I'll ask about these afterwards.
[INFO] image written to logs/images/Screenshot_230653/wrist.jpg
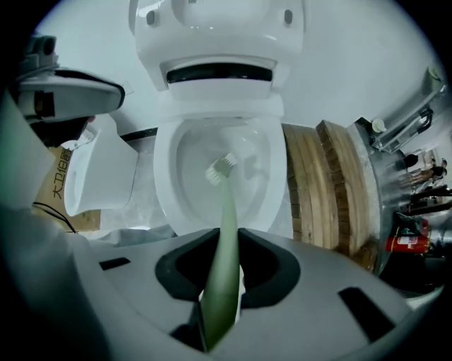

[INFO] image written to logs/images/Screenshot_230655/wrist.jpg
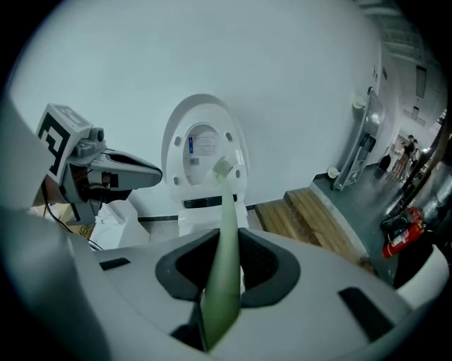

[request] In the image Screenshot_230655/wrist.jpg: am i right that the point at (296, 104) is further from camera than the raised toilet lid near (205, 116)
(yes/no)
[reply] yes
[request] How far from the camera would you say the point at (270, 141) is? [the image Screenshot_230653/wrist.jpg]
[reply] 29.8cm
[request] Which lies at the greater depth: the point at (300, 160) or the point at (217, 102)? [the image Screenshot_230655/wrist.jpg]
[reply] the point at (300, 160)
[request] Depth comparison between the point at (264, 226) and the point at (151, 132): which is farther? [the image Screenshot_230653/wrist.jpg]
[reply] the point at (151, 132)
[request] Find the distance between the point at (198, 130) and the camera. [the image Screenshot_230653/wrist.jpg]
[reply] 39.1cm
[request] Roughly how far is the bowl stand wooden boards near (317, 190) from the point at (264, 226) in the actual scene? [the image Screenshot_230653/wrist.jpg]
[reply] 60.7cm
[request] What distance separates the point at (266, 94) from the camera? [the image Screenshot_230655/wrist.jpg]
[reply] 48.2cm
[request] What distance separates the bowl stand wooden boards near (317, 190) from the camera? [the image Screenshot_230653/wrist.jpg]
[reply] 57.6cm
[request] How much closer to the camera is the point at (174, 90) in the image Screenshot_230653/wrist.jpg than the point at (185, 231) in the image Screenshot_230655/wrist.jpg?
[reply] 31.8cm
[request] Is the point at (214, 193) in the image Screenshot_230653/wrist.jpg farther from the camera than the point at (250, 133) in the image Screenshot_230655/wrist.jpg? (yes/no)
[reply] no
